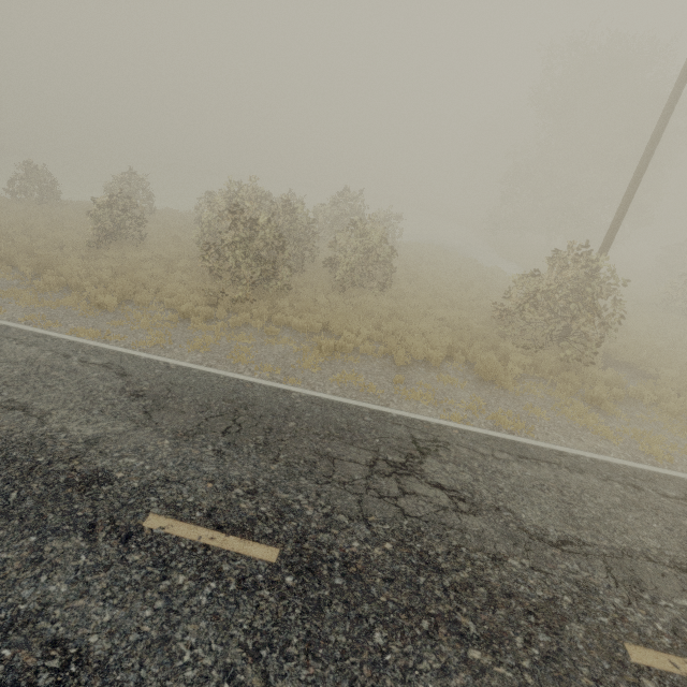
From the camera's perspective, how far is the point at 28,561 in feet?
12.5

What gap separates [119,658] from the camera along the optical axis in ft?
10.6

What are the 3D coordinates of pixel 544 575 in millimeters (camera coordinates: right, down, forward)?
(2625, 3031, 4480)

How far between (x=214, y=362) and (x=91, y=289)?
17.1ft

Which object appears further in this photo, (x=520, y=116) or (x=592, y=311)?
(x=520, y=116)

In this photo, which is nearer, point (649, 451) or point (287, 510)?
point (287, 510)

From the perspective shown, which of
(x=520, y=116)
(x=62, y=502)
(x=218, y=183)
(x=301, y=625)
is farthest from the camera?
(x=218, y=183)

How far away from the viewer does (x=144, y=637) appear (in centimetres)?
338

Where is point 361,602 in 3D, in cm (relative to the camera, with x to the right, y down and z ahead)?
(20, 295, 390)

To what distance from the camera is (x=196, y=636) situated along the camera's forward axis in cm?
344

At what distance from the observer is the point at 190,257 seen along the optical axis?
586 inches

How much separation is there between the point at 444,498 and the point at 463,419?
105 inches

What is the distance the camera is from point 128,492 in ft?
15.5

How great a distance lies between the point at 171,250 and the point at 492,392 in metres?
14.2

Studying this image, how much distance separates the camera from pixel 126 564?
3924mm

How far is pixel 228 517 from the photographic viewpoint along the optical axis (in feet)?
15.0

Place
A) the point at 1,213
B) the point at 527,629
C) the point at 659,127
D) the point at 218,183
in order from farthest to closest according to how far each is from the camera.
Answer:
the point at 218,183 → the point at 1,213 → the point at 659,127 → the point at 527,629

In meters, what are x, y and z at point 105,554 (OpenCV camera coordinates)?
(-2.76, 2.45, 3.98)

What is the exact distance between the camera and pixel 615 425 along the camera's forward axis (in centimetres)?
837

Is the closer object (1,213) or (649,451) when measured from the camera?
(649,451)

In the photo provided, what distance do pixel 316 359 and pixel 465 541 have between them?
18.0 ft
